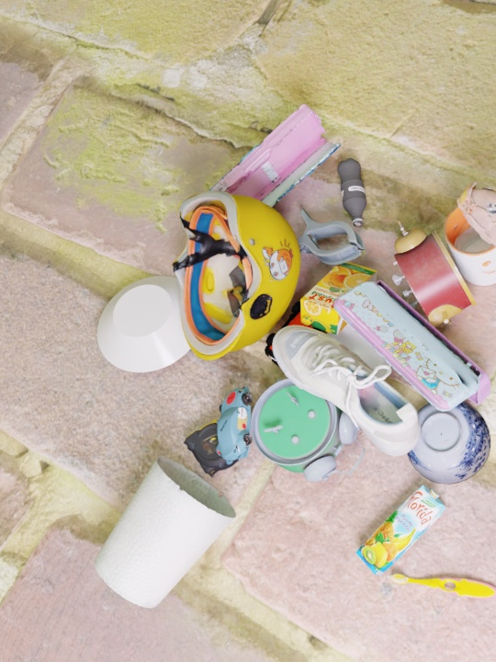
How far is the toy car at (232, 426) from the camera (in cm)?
115.3
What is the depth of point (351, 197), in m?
1.254
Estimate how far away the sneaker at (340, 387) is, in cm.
108.7
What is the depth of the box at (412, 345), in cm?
110.0
